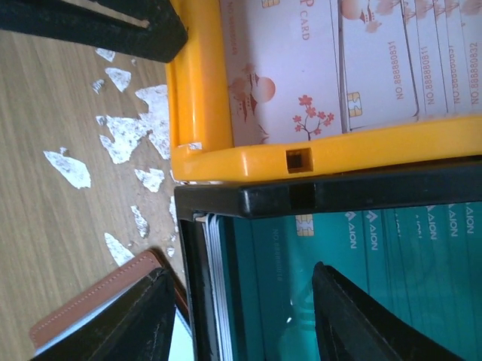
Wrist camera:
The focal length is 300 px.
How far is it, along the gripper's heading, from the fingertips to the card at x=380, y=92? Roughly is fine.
7 cm
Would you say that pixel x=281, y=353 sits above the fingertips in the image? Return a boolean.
false
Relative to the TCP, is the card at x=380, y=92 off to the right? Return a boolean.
true
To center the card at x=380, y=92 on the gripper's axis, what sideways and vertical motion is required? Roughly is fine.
right: 6 cm, up: 5 cm
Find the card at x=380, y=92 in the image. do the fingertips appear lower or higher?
lower
